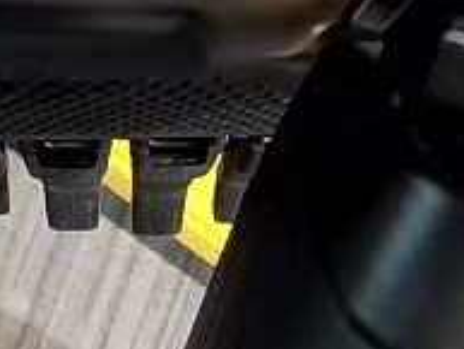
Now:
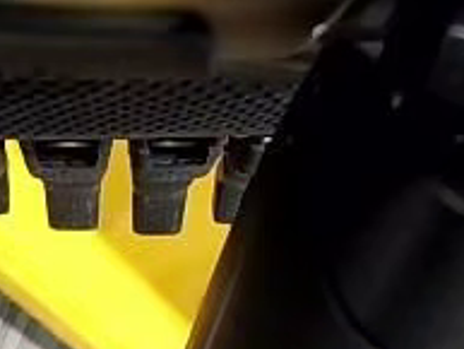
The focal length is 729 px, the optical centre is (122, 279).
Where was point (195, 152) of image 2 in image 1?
on the gripper
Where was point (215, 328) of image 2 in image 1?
on the gripper
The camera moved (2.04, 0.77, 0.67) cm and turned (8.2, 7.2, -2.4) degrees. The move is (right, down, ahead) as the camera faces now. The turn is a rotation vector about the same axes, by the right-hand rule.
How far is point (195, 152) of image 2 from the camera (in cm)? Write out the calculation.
Same point in image 1: it moves with the camera, so can't triangulate
Depth ≈ 12.2 cm
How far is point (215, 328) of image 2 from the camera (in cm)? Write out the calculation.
Same point in image 1: it moves with the camera, so can't triangulate
Depth ≈ 8.2 cm
